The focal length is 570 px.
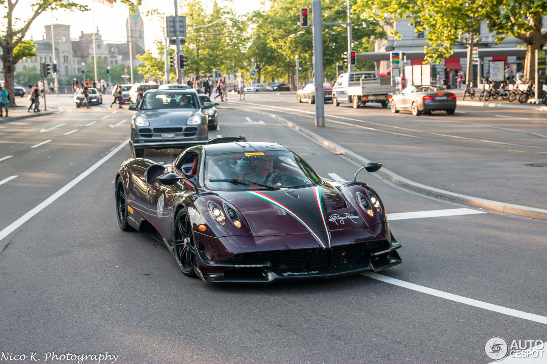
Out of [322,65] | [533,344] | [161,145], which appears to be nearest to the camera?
[533,344]

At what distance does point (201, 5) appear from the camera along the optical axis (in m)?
79.8

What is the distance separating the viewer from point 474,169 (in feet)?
39.4

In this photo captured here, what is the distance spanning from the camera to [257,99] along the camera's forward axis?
53.7m

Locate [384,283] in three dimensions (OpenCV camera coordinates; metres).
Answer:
(1.00, 0.92, 5.14)

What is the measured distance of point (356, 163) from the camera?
14172 millimetres

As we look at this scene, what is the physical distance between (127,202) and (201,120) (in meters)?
8.28

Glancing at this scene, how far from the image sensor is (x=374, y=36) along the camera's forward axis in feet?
231

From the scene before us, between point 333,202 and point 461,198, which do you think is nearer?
point 333,202

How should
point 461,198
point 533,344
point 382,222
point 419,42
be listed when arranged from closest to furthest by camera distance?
point 533,344
point 382,222
point 461,198
point 419,42

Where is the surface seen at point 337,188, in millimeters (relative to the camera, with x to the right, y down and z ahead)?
(663, 71, 5934)

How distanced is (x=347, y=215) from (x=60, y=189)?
23.5 ft

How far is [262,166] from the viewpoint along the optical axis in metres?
6.06

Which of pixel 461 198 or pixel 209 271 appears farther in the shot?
pixel 461 198

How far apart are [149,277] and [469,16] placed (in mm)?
32731

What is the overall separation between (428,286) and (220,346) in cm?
213

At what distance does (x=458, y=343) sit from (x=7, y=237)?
5603 millimetres

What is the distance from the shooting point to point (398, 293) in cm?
488

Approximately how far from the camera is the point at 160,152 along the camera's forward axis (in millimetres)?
16766

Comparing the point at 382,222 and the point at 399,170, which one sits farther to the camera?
the point at 399,170

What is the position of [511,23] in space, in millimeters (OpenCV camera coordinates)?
(12948, -8655, 31141)

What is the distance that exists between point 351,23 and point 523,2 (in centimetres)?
2316

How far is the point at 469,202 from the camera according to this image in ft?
29.3
